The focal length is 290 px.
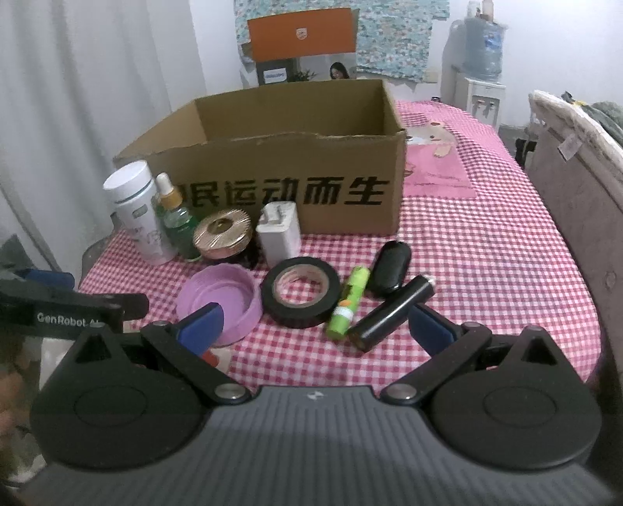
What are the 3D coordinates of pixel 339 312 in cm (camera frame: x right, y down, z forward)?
(1.8, 5.9, 22.3)

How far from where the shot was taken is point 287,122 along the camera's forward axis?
17.49 inches

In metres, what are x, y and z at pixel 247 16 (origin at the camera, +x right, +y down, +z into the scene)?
(-0.472, -1.522, 1.511)

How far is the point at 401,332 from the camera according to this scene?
0.713ft

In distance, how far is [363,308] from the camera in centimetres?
23.9

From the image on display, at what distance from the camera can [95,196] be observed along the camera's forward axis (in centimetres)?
105.5

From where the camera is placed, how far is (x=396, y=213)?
0.919ft

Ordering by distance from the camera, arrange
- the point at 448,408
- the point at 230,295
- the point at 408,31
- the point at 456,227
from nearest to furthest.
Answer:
the point at 448,408 < the point at 230,295 < the point at 456,227 < the point at 408,31

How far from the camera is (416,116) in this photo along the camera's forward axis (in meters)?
0.532

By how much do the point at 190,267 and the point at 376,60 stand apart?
187.4 cm

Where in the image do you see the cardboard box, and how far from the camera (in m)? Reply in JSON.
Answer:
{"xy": [271, 187], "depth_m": 0.275}

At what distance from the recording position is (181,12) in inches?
41.44

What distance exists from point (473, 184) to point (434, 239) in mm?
141

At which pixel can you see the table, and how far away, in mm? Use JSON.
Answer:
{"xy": [486, 248], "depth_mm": 271}

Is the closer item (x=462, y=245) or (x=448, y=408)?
(x=448, y=408)

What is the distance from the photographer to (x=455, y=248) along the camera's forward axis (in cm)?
27.4

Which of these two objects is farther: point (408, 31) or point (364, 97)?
point (408, 31)

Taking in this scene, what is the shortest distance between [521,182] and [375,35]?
1.694m

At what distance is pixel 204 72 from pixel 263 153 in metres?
1.460
